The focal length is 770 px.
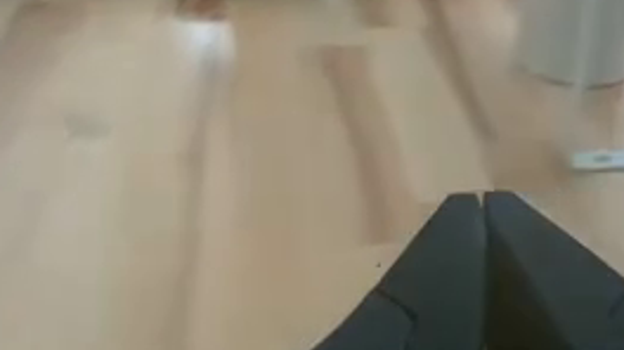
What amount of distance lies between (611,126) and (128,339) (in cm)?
26.8

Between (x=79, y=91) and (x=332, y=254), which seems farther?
(x=79, y=91)

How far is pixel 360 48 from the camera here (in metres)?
0.491

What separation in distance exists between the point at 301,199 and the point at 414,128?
0.281 feet

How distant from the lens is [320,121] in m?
0.411

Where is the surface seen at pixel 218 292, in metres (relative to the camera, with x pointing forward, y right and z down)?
(0.303, -0.034, 0.043)

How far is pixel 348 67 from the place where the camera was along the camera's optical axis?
467 mm

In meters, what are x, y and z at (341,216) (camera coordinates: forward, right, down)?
(0.341, 0.014, 0.017)

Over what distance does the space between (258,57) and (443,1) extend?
0.166m

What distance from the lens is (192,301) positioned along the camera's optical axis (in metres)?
0.299

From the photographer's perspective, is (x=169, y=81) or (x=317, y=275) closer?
(x=317, y=275)

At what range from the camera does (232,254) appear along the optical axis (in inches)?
12.62

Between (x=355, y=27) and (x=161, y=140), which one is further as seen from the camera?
(x=355, y=27)

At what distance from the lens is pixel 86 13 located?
0.537m

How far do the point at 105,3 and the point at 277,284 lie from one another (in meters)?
0.321

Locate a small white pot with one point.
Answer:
(585,5)

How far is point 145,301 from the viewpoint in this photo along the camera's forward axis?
300 millimetres

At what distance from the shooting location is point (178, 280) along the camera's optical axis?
0.309m
